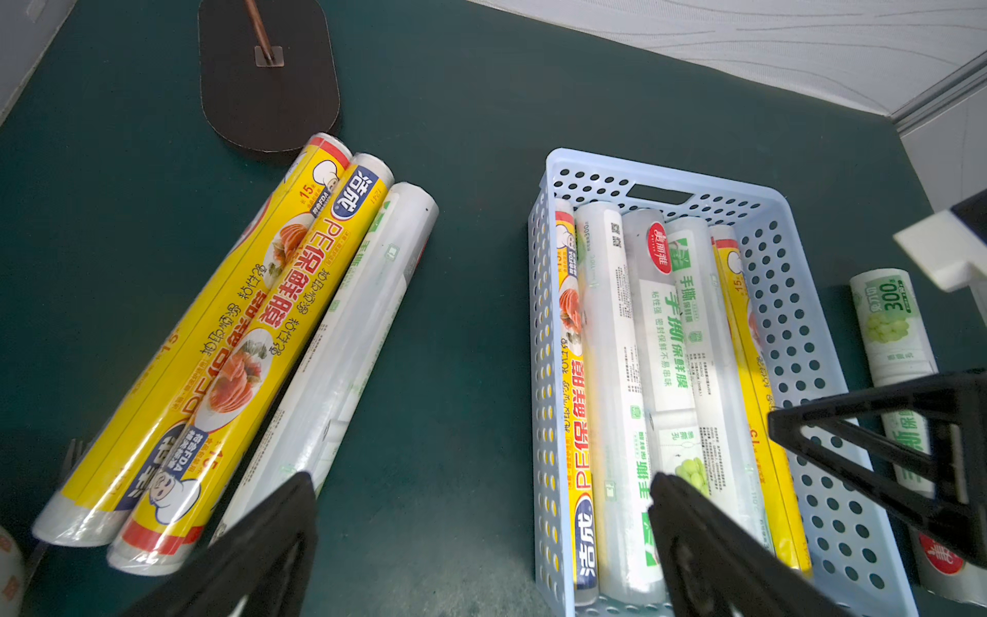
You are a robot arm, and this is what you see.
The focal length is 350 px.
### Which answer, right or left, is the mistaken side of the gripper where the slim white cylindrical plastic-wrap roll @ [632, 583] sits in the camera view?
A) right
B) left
B) left

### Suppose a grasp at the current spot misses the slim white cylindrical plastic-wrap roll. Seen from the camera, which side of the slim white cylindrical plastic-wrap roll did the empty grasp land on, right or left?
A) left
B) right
A) left

